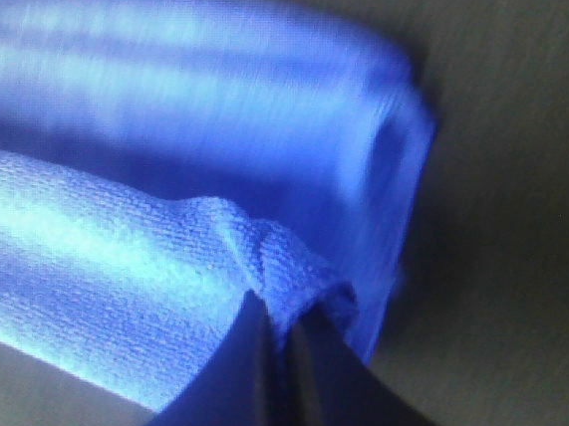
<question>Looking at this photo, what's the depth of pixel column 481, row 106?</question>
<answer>146 mm.</answer>
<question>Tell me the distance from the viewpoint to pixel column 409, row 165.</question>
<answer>157 mm.</answer>
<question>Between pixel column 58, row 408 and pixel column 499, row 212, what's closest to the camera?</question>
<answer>Pixel column 499, row 212.</answer>
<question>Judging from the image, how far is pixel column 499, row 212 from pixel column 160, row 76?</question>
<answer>122 mm.</answer>
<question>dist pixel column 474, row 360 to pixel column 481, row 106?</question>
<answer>78 mm.</answer>
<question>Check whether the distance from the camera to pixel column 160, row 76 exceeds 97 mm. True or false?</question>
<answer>True.</answer>
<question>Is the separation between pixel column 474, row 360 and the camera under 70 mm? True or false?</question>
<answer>False.</answer>
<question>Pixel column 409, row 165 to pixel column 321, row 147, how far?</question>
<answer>28 mm.</answer>
